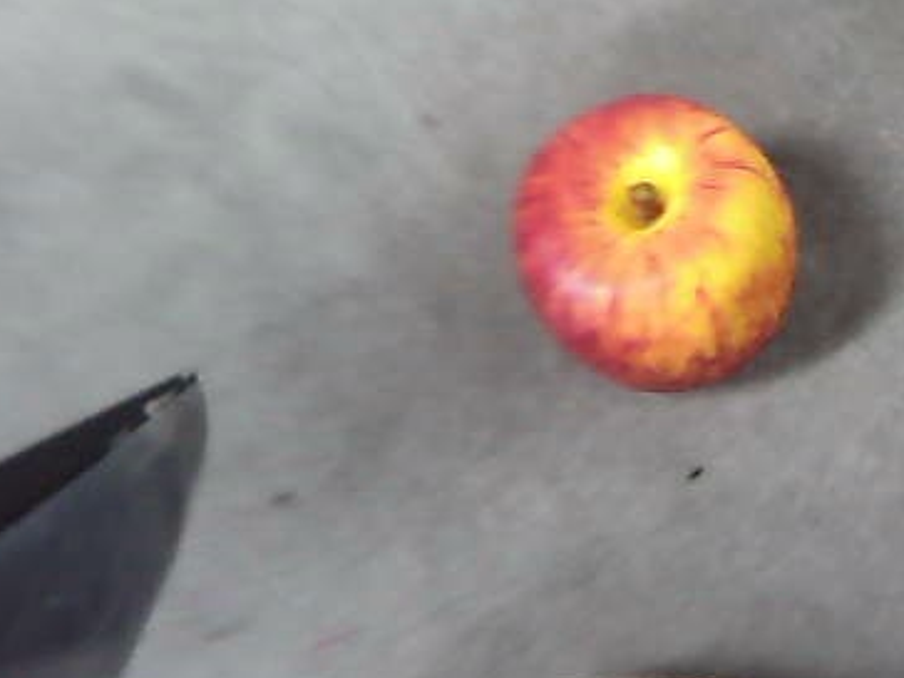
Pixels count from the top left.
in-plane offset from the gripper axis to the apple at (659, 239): Right 1.0 centimetres, down 3.1 centimetres
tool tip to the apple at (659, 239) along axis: 12.0 centimetres
